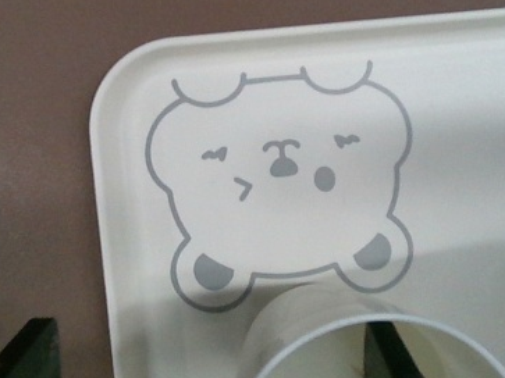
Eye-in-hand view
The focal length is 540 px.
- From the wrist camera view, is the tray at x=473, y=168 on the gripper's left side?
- No.
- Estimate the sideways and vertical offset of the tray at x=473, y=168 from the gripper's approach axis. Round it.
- Right: 0.10 meters, then up: 0.05 meters.
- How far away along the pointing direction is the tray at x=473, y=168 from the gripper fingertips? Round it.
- Roughly 0.05 meters.
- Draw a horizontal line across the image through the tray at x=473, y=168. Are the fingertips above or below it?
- Below.
